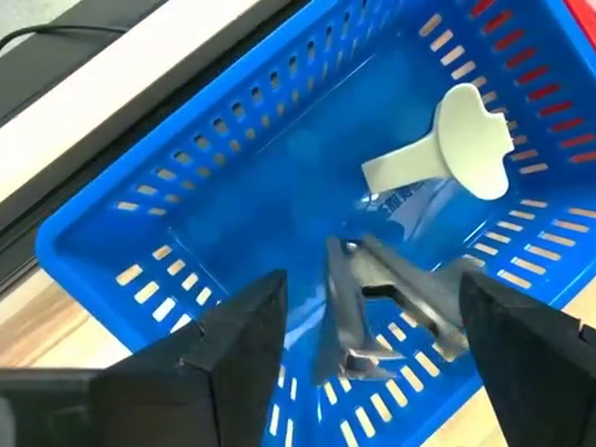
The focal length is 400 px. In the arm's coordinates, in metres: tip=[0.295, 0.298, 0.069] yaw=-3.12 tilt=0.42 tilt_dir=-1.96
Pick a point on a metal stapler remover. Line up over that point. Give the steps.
Metal stapler remover: pixel (405, 292)
Where the gripper would land: (367, 292)
Offset right in the picture: about 0.010 m
Offset up in the picture: about 0.000 m
Picture right, in the arm's axes = (cos(yaw), sin(yaw)) = (cos(-3.12), sin(-3.12)) = (-1.000, -0.022)
Picture up, in the arm's axes = (-sin(yaw), cos(yaw)) = (0.022, -1.000)
Move = offset right * picture right + offset up * picture up = 0.010 * (-1.000, -0.022) + 0.000 * (0.022, -1.000) = (-0.010, 0.000) m
New position = tip + move = (0.295, 0.298) + (-0.010, 0.000) = (0.285, 0.298) m
Distance to move = sqrt((-0.010)^2 + 0.000^2) = 0.010 m
Already lined up (within 0.02 m)? 0.010 < 0.02, so yes
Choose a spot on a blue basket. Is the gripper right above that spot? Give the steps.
Blue basket: pixel (126, 248)
Where the gripper would land: (367, 292)
Offset right in the picture: about -0.070 m
Offset up in the picture: about 0.013 m
Picture right, in the arm's axes = (cos(yaw), sin(yaw)) = (cos(-3.12), sin(-3.12)) = (-1.000, -0.022)
Picture up, in the arm's axes = (-sin(yaw), cos(yaw)) = (0.022, -1.000)
Move = offset right * picture right + offset up * picture up = -0.070 * (-1.000, -0.022) + 0.013 * (0.022, -1.000) = (0.070, -0.011) m
New position = tip + move = (0.295, 0.298) + (0.070, -0.011) = (0.365, 0.287) m
Distance to move = sqrt(0.070^2 + (-0.011)^2) = 0.071 m
Lined up (within 0.02 m)? 0.071 >= 0.02, so no
